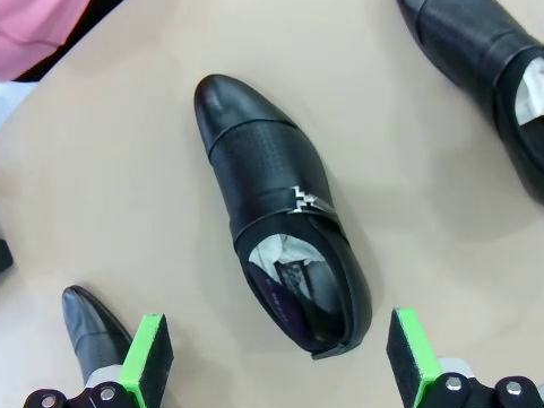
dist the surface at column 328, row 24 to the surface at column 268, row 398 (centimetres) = 38.9
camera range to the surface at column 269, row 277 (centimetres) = 31.0
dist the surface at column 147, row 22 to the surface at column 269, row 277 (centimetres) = 31.6
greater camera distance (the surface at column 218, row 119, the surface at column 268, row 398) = surface at column 268, row 398
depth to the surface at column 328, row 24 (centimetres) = 36.3
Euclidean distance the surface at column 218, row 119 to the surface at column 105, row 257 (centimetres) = 22.7
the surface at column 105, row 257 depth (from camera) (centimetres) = 45.8
